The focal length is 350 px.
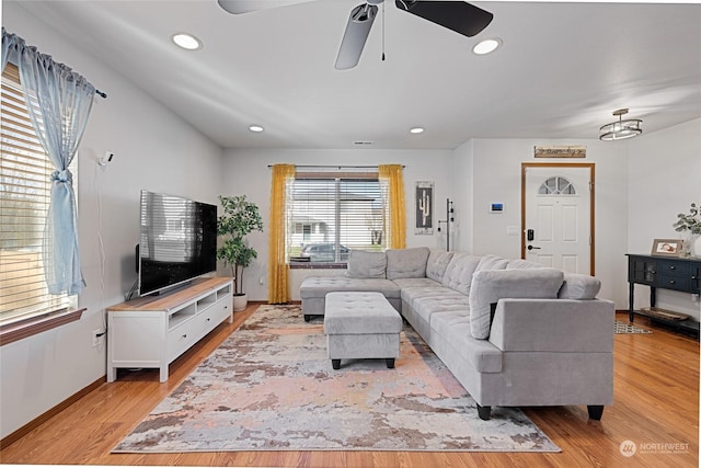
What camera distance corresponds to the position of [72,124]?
2.34 metres

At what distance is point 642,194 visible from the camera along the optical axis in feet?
15.9

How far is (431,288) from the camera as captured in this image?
424 centimetres

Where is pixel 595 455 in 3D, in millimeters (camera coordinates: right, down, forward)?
(1315, 1189, 1883)

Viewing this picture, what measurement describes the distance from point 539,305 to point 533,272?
0.23 metres

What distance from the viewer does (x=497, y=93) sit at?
11.1ft

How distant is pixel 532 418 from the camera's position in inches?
88.1

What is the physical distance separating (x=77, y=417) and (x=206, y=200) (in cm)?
322

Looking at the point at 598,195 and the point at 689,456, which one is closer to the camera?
the point at 689,456

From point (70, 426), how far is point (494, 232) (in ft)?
16.1

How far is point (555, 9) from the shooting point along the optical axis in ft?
6.82

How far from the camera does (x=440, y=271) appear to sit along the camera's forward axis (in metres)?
4.74

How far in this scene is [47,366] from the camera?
2.21m

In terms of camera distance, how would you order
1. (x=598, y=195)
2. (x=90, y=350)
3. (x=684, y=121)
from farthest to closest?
(x=598, y=195)
(x=684, y=121)
(x=90, y=350)

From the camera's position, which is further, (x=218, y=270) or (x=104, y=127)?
(x=218, y=270)

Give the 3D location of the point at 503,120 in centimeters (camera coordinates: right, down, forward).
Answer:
(183, -136, 419)

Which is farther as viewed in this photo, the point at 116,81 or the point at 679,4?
the point at 116,81

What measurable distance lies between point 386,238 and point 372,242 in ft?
0.75

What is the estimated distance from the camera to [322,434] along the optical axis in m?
2.04

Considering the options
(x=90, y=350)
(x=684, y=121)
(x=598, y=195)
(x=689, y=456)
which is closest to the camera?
(x=689, y=456)

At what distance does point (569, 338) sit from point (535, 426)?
58 centimetres

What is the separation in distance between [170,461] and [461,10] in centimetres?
264

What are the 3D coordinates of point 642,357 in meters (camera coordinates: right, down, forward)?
(2.74, 1.16, 3.29)
